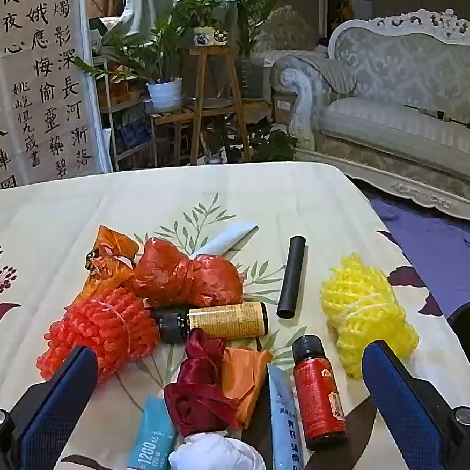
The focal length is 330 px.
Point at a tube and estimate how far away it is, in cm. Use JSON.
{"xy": [154, 440], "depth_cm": 15.8}
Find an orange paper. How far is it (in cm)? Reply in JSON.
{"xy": [244, 367], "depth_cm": 18.8}
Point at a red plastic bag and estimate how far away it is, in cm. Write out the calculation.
Pixel: (169, 277)
Opposite edges: (136, 266), (241, 298)
Span in pixels = sqrt((241 - 136)^2 + (298 - 266)^2) = 110 px
True span ≈ 7.8 cm
Distance = focal length * true span / span in pixels = 330 * 7.8 / 110 = 23.4 cm
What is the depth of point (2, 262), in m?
0.30
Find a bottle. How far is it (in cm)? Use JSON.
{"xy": [324, 427], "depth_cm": 14.9}
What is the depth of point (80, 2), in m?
0.81
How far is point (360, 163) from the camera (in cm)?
158.6
